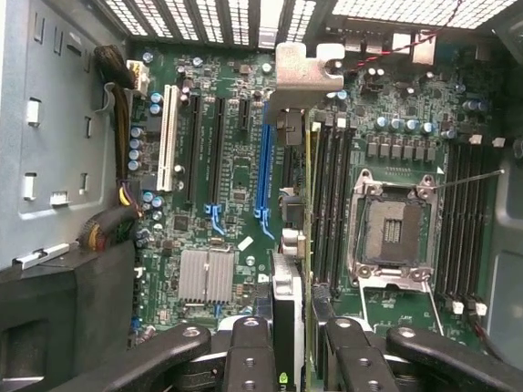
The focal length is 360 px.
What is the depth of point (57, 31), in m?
0.197
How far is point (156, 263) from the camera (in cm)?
30.4
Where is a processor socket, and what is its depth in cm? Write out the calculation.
Pixel: (393, 229)
Edges: (387, 284), (394, 184)
Apparent size = √((394 − 387)² + (284 − 184)²) = 100 px
Real size ≈ 8.6 cm
Distance = focal length × real size ÷ apparent size = 360 × 8.6 ÷ 100 = 31.0 cm
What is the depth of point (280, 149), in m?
0.305
